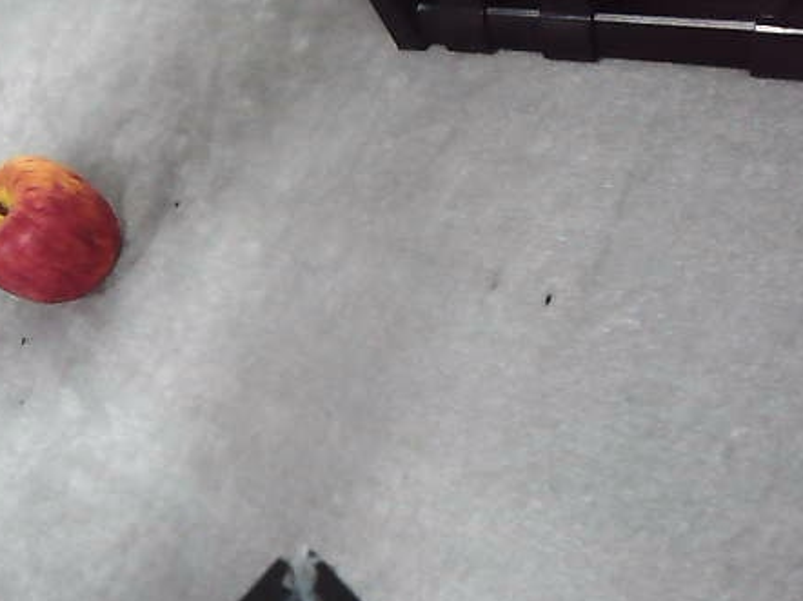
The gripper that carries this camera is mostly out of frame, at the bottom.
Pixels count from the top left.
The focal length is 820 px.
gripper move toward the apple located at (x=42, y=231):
left 13 centimeters, up 1 centimeter, forward 30 centimeters
